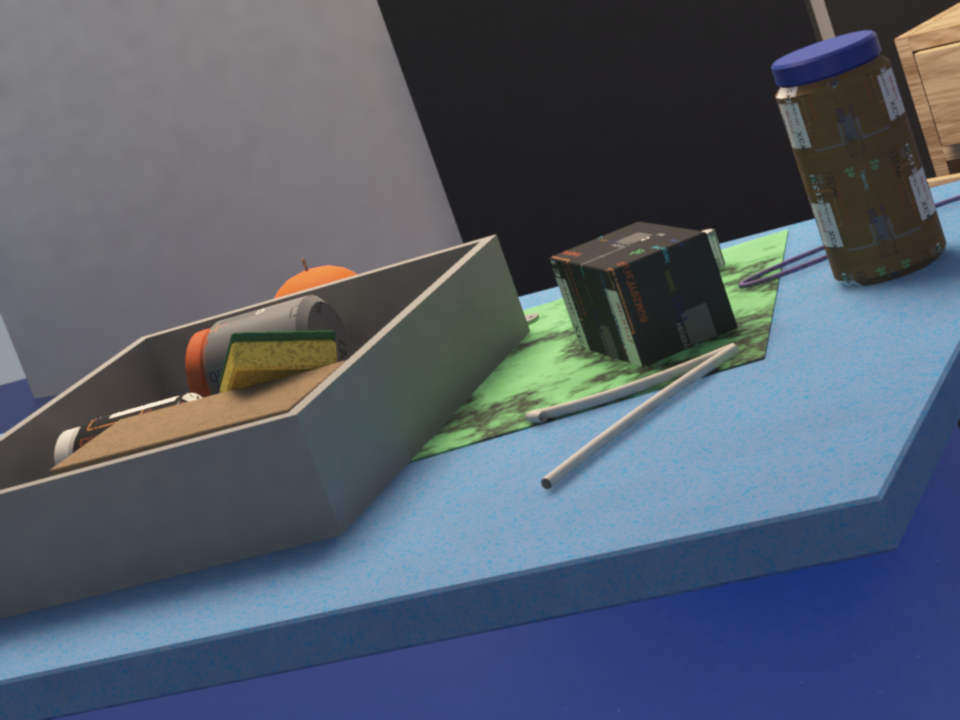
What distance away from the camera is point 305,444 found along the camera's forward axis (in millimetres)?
1349

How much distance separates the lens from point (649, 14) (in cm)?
476.2

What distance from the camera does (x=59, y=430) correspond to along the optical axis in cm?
166.2

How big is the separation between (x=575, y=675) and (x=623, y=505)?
1939 millimetres

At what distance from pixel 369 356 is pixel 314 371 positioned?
0.194 feet

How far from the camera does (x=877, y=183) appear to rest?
1.482m

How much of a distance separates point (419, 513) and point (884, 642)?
163.6cm

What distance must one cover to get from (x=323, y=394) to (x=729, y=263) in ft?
1.426

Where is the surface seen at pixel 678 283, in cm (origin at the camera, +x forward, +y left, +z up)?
(149.8, -12.5, 4.8)

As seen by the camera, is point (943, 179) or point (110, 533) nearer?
point (110, 533)

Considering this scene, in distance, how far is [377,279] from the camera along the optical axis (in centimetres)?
173.6

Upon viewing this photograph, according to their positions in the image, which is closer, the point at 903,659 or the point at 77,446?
the point at 77,446

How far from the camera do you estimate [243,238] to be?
6008mm

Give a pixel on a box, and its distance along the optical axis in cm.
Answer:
(644,292), 149.2 cm

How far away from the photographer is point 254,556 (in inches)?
54.37

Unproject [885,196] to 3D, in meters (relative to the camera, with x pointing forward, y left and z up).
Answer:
(1.484, -0.252, 0.102)

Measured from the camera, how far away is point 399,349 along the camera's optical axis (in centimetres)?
150.0

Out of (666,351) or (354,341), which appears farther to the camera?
(354,341)
